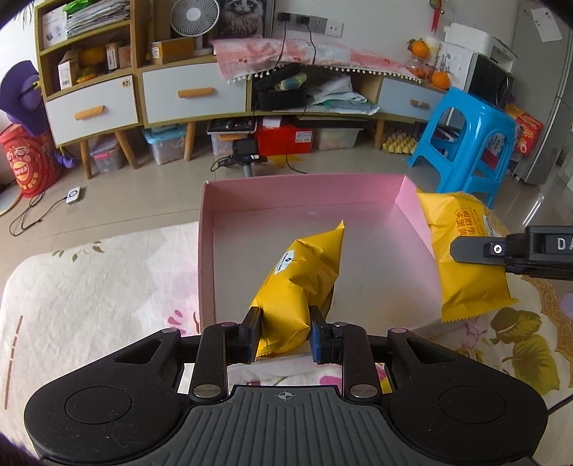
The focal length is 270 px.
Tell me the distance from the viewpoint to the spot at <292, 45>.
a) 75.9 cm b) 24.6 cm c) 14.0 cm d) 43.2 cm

a

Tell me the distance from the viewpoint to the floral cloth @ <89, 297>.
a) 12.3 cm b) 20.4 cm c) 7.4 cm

b

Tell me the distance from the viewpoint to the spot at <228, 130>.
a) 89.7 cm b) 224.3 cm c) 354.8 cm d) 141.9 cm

a

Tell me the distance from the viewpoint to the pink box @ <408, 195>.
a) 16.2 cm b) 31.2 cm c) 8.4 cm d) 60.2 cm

b

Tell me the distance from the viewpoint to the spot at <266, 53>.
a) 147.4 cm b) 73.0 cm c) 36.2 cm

b

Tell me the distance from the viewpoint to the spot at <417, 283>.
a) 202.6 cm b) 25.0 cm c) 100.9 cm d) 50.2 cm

b

